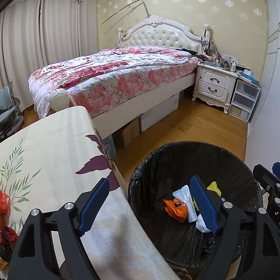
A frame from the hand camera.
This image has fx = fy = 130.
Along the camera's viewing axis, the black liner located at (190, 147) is 11.4 inches out.
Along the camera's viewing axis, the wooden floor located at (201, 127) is 49.1 inches out.
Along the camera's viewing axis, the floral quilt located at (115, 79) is 25.8 inches out.
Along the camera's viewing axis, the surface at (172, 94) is 48.6 inches out.
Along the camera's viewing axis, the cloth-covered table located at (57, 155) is 7.3 inches out.
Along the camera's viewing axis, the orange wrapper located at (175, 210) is 9.9 inches out.
